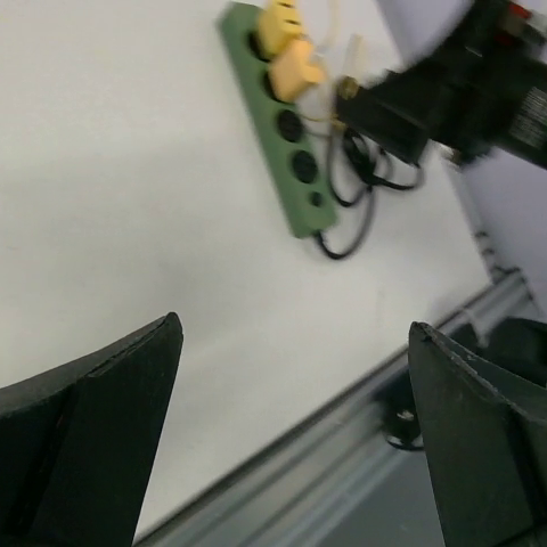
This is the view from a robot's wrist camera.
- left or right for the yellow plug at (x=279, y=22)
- left
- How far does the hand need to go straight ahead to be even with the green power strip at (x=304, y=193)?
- 0.268 m
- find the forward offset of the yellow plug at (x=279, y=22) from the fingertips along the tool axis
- 0.370 m
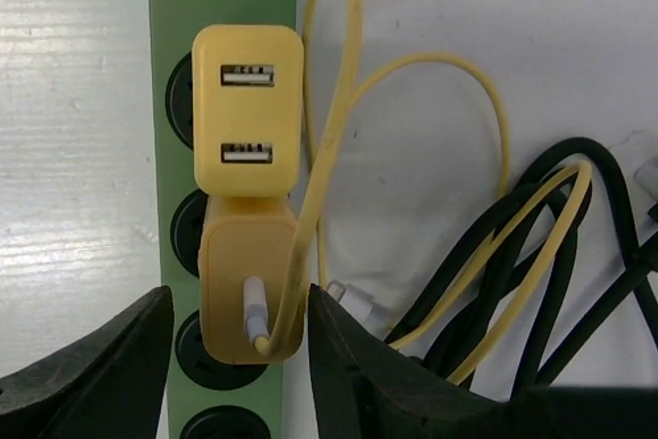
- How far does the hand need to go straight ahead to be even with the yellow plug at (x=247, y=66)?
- 0.028 m
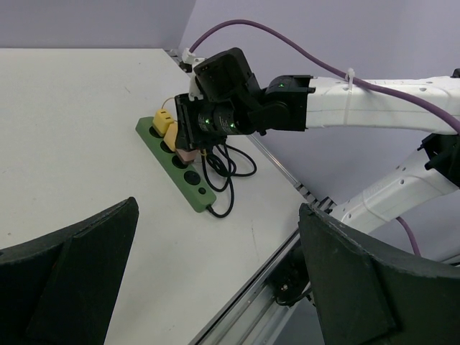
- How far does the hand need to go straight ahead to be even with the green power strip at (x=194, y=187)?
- 0.263 m
